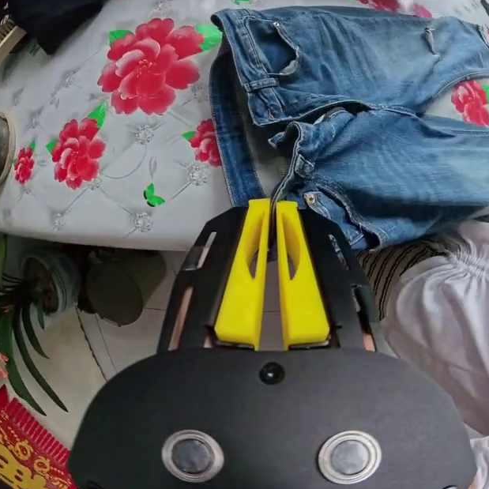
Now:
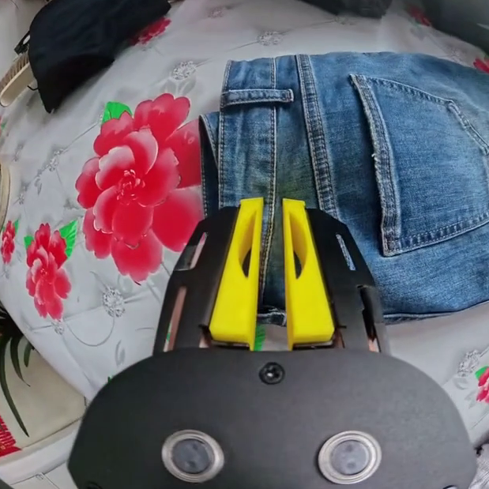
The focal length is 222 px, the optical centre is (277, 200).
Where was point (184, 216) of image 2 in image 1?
[184, 72]
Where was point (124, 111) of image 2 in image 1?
[126, 33]
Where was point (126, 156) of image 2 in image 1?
[137, 54]
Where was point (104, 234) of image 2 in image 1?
[131, 98]
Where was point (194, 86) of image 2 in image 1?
[172, 12]
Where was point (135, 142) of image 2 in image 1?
[142, 46]
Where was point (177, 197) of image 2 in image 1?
[178, 64]
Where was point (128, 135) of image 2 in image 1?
[135, 44]
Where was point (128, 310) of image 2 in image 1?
[156, 132]
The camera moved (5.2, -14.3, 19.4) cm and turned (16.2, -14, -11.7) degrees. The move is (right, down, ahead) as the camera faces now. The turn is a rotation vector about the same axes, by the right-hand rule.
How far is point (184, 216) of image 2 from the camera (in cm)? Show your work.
Match in image 1: (184, 72)
Lens distortion: too large to triangulate
Depth by eye ≈ 18.5 cm
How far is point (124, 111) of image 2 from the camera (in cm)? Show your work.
Match in image 1: (126, 33)
Lens distortion: too large to triangulate
Depth by eye ≈ 21.9 cm
